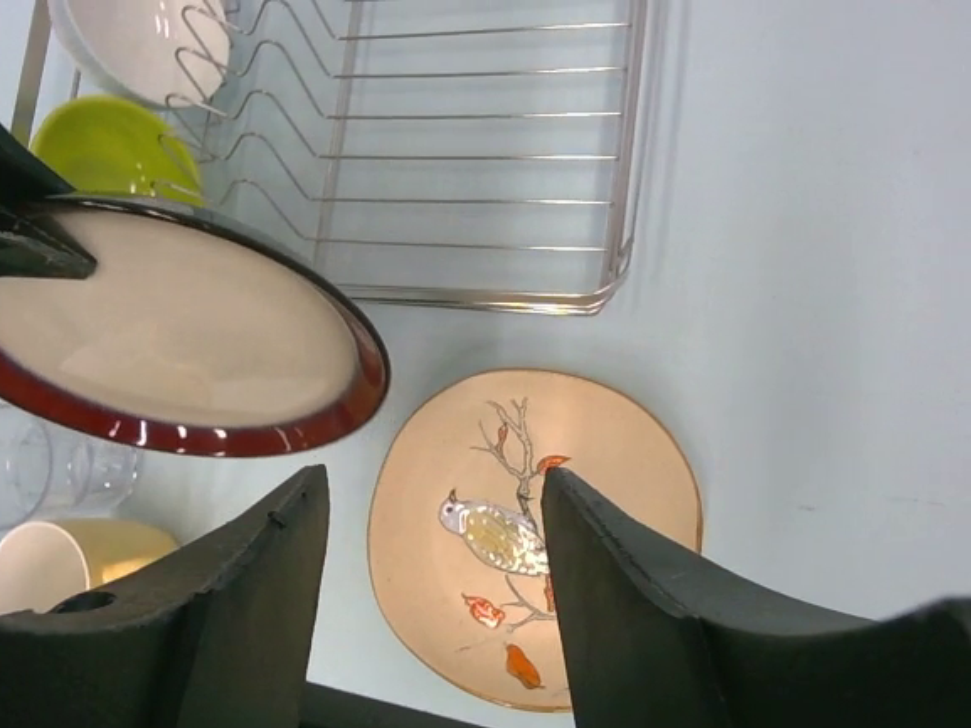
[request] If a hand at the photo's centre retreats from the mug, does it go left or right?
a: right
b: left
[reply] a: right
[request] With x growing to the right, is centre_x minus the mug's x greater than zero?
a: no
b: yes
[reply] b: yes
